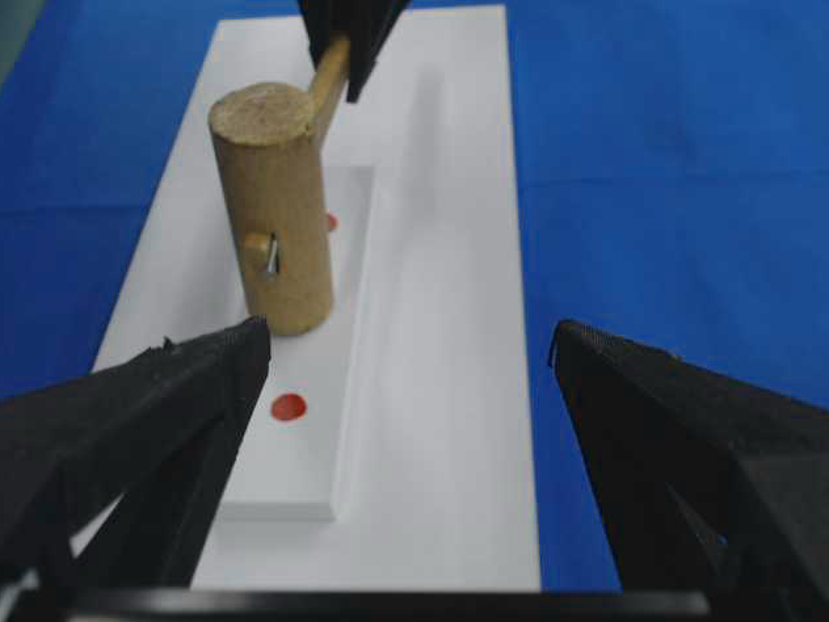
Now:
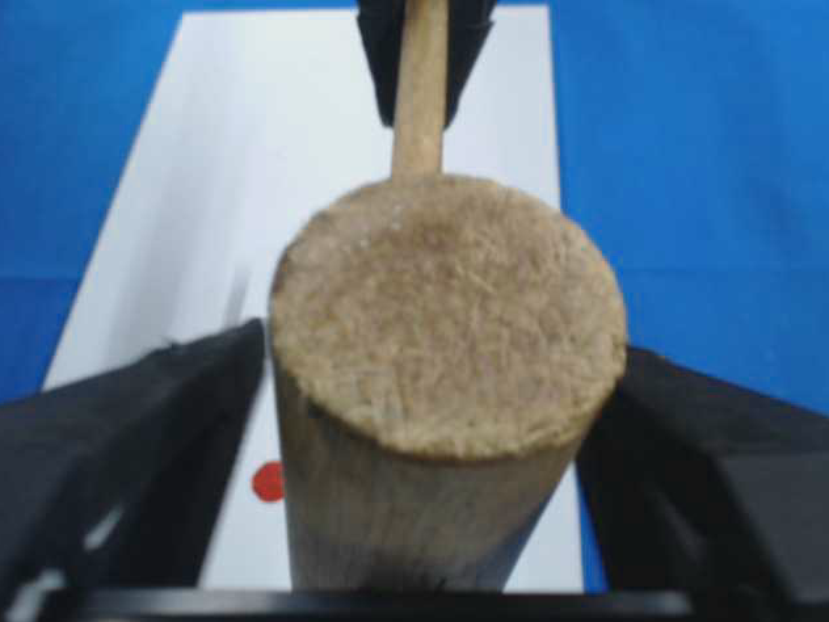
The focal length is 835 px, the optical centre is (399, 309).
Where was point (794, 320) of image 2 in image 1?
[683, 209]
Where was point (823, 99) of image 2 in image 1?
[714, 64]
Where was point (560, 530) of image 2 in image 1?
[508, 340]
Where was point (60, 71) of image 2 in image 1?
[124, 63]
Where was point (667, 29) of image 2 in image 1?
[597, 21]
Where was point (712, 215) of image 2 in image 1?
[626, 144]
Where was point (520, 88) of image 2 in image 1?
[482, 64]
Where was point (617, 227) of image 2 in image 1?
[554, 154]
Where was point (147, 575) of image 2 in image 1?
on the gripper
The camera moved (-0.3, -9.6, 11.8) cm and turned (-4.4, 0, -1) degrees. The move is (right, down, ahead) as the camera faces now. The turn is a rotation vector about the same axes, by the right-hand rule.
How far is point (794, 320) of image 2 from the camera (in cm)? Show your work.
In image 1: (683, 209)
Lens distortion: small
Without the rotation = (683, 209) rotated by (4.4, 0, 1) degrees = (689, 148)
Shift in y = 148 − 320 = -172 px
Pixels from centre = 148 − 309 = -161 px
Depth = (focal length × move down − pixels from centre × move ahead) ÷ shift = (835 × (-9.6) − (-161) × 11.8) ÷ (-172) = (-8016 − (-1899.8)) ÷ (-172) = -6116.2 ÷ (-172) = 35.6 cm
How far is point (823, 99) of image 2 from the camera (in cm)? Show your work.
In image 1: (714, 64)
Lens distortion: small
Without the rotation = (714, 64) rotated by (4.4, 0, 1) degrees = (727, -2)
Shift in y = -2 − 99 = -101 px
Pixels from centre = -2 − 309 = -311 px
Depth = (focal length × move down − pixels from centre × move ahead) ÷ shift = (835 × (-9.6) − (-311) × 11.8) ÷ (-101) = (-8016 − (-3669.8)) ÷ (-101) = -4346.2 ÷ (-101) = 43.0 cm
